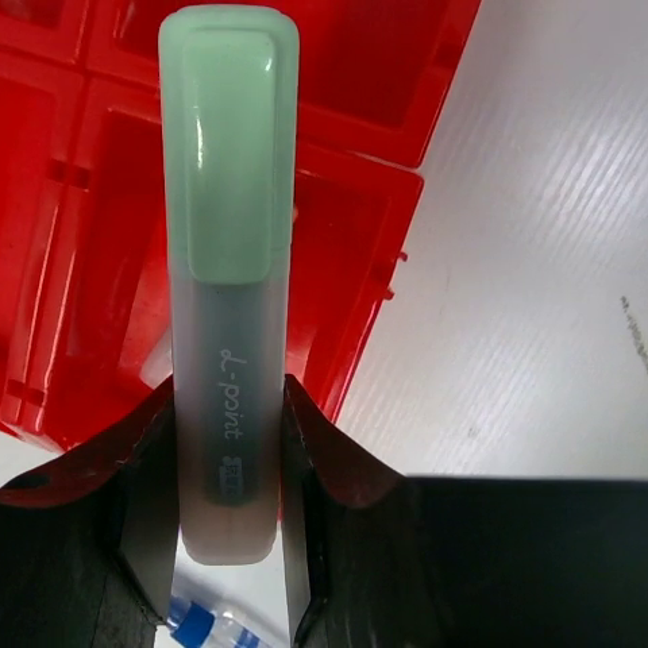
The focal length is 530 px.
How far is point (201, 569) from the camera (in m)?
0.311
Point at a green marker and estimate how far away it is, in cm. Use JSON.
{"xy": [228, 57], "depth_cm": 8.3}
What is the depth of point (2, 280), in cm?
28.6
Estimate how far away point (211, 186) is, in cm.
8.9
